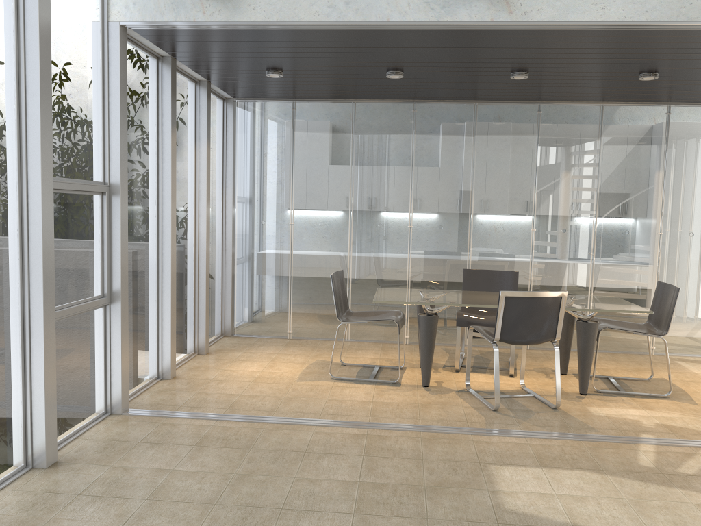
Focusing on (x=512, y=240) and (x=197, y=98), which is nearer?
(x=197, y=98)

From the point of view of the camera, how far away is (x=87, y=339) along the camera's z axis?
402 centimetres

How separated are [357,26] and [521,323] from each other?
2.42 meters

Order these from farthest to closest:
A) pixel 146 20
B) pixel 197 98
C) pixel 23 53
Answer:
pixel 197 98 > pixel 146 20 > pixel 23 53

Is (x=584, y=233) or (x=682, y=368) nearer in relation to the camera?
(x=682, y=368)

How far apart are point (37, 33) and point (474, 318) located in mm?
4091

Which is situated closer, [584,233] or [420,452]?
[420,452]

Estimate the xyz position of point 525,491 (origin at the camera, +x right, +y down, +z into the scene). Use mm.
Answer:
(940, 1227, 3263)

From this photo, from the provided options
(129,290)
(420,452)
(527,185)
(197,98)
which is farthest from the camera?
(527,185)

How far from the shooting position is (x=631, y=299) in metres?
6.59

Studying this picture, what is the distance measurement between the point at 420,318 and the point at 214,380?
1842 mm

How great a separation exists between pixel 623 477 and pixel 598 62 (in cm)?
312

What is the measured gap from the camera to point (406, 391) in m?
5.04

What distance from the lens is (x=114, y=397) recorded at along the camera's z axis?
4.29 m

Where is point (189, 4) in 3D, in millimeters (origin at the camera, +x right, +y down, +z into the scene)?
(-1066, -1709, 4015)

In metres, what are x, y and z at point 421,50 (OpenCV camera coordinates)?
(0.53, -1.60, 4.57)

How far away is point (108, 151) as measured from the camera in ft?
13.6

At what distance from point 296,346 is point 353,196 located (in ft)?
5.83

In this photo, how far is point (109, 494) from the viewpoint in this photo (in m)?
3.11

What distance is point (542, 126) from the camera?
6.51 metres

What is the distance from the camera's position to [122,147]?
417 centimetres

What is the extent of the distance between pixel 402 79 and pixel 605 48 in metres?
1.82

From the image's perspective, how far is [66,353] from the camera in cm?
376
